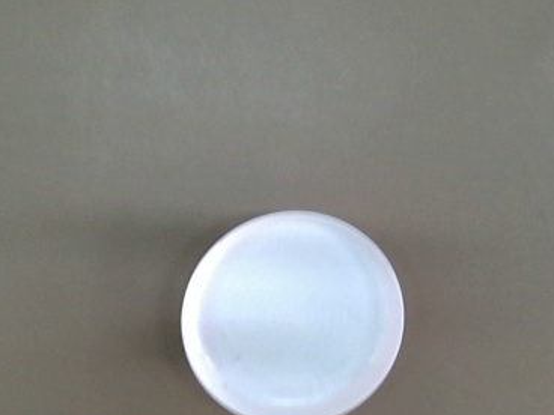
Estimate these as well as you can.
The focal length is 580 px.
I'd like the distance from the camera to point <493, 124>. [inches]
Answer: around 19.7 inches
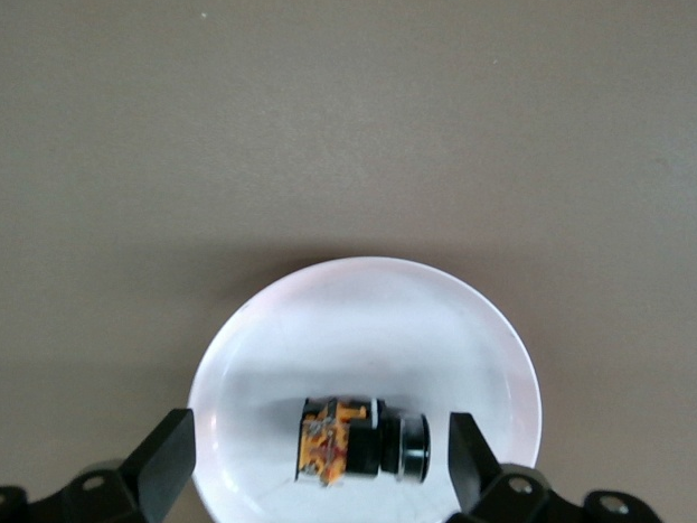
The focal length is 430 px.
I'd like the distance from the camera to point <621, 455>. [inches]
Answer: around 10.0 inches
